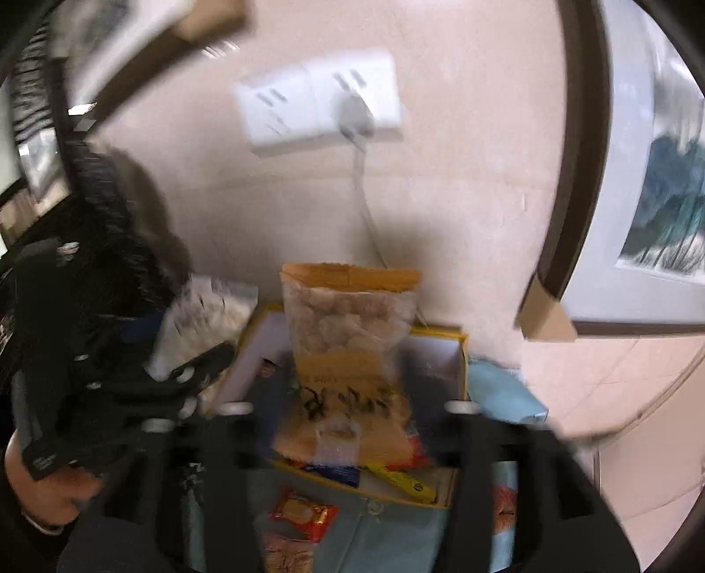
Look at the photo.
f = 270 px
the blue-covered desk at <507, 392> to the yellow-rimmed box at <458, 353> straight line (centimeters): 12.8
the yellow-rimmed box at <458, 353> depth (centimeters): 34.6
more remote of the surface at <289, 147> and the blue-covered desk at <507, 392>: blue-covered desk at <507, 392>
depth to the surface at <568, 241> (centimeters): 21.2
